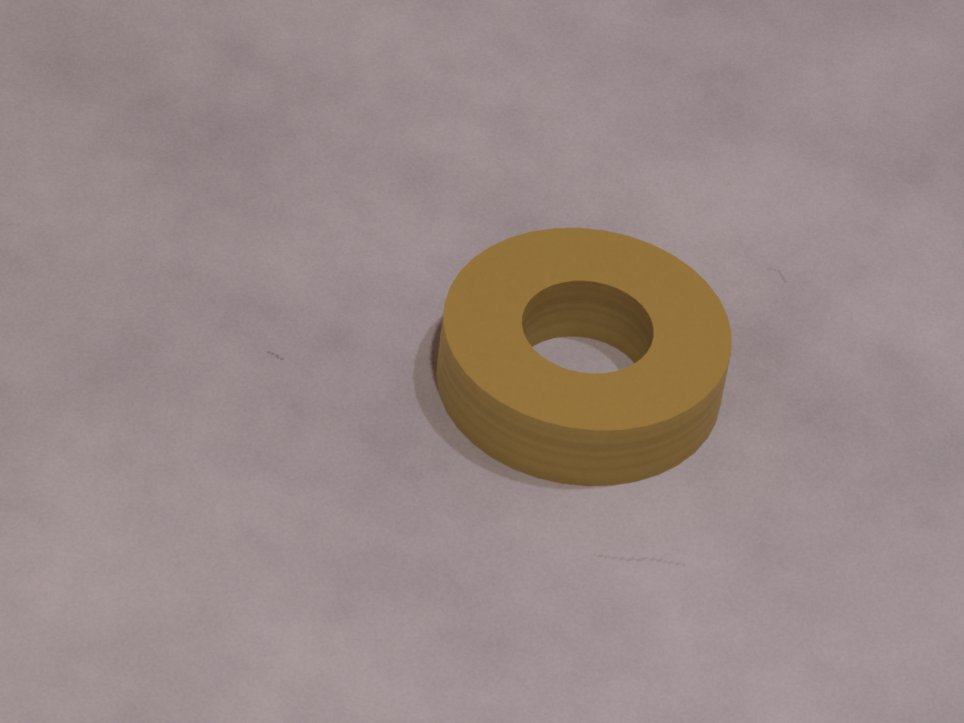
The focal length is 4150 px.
The distance between the lens and the spot at (124, 602) is 948 millimetres.
The spot at (349, 58) sits 1091 millimetres from the camera.
The spot at (607, 239) is at a depth of 1023 millimetres.
From the lens, the spot at (550, 389) is about 983 millimetres away.
The z-distance from the camera to the spot at (201, 316) is 1017 millimetres.
